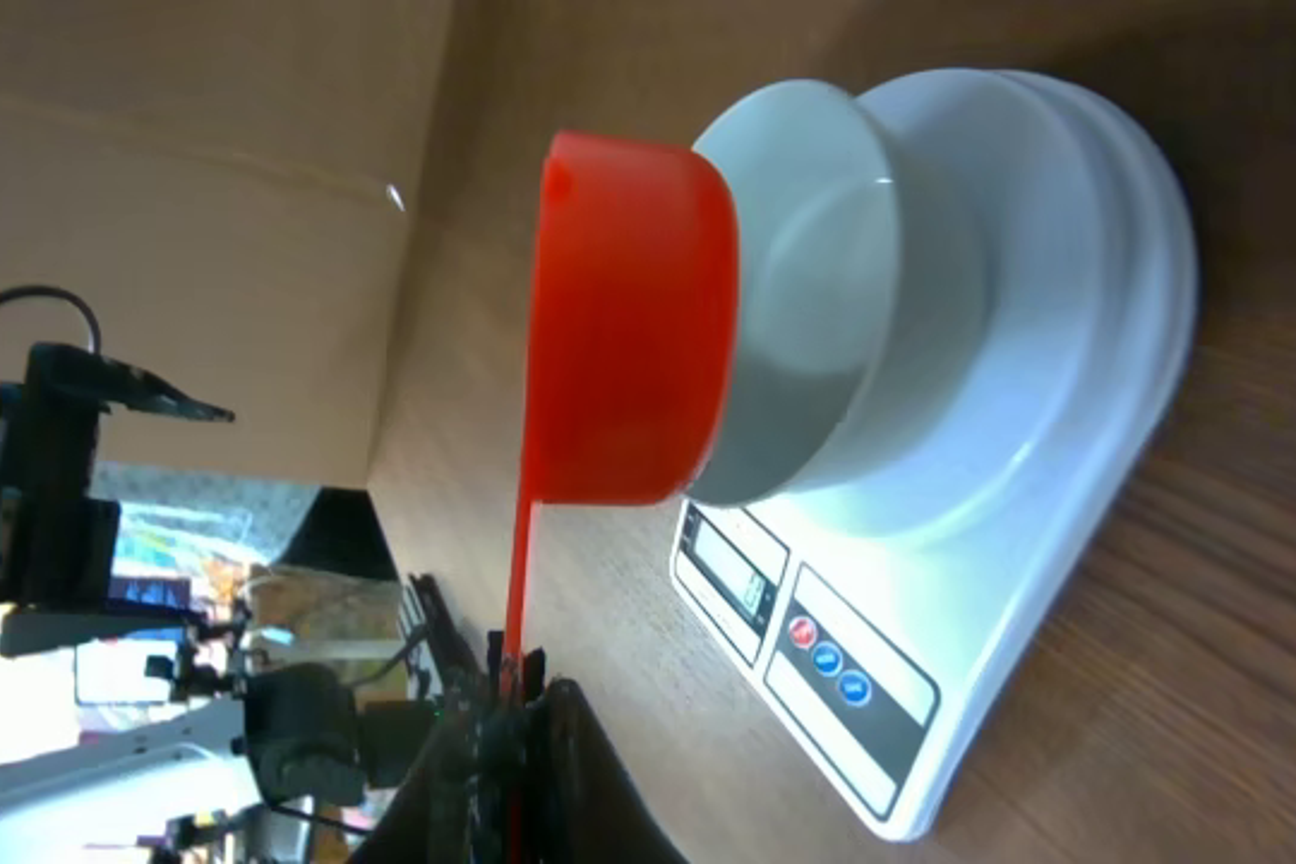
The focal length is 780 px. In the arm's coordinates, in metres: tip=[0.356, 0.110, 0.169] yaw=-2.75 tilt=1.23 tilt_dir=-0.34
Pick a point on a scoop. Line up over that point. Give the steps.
Scoop: at (632, 303)
Where the gripper would land: (1287, 687)
Offset right in the image ≈ 0.013 m, ignoring height (the point only appears left of the landing spot because of the viewpoint)
Offset up in the image ≈ 0.051 m
Image right, in the arm's axes = (cos(yaw), sin(yaw)) = (cos(-2.75), sin(-2.75)) = (-0.924, -0.382)
Image up, in the arm's axes = (-sin(yaw), cos(yaw)) = (0.382, -0.924)
Move = offset right × image right + offset up × image up = 0.013 × (-0.924, -0.382) + 0.051 × (0.382, -0.924) = (0.007, -0.052) m
Goal = tip + move = (0.356, 0.110) + (0.007, -0.052) = (0.363, 0.058) m
Length of the move = √(0.007² + (-0.052)²) = 0.052 m
Lined up before the move (within 0.02 m)? 0.052 ≥ 0.02, so no
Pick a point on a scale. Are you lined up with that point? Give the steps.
Scale: at (867, 586)
Where the gripper would land: (1287, 687)
Offset right in the image ≈ -0.092 m
Offset up in the image ≈ 0.026 m
Image right, in the arm's axes = (cos(yaw), sin(yaw)) = (cos(-2.75), sin(-2.75)) = (-0.924, -0.382)
Image up, in the arm's axes = (-sin(yaw), cos(yaw)) = (0.382, -0.924)
Move = offset right × image right + offset up × image up = -0.092 × (-0.924, -0.382) + 0.026 × (0.382, -0.924) = (0.095, 0.011) m
Goal = tip + move = (0.356, 0.110) + (0.095, 0.011) = (0.451, 0.121) m
Length of the move = √(0.095² + 0.011²) = 0.096 m
Lined up (within 0.02 m)? 0.096 ≥ 0.02, so no
